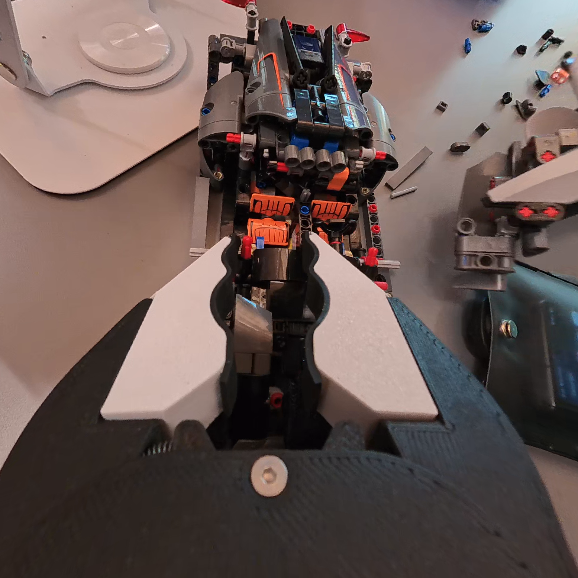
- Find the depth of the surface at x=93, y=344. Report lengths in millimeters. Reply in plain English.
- The estimated depth of the surface at x=93, y=344 from the camera is 149 mm.
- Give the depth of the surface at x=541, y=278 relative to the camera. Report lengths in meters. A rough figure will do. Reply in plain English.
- The depth of the surface at x=541, y=278 is 0.21 m.
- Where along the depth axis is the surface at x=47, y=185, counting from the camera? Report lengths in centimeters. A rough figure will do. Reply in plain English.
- The depth of the surface at x=47, y=185 is 16 cm.
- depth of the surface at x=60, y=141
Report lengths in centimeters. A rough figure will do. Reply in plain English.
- Measured from the camera, the surface at x=60, y=141 is 17 cm away.
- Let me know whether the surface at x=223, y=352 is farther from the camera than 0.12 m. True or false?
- False.
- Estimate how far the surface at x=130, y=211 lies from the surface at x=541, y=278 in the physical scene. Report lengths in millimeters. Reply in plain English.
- The Euclidean distance from the surface at x=541, y=278 to the surface at x=130, y=211 measures 271 mm.
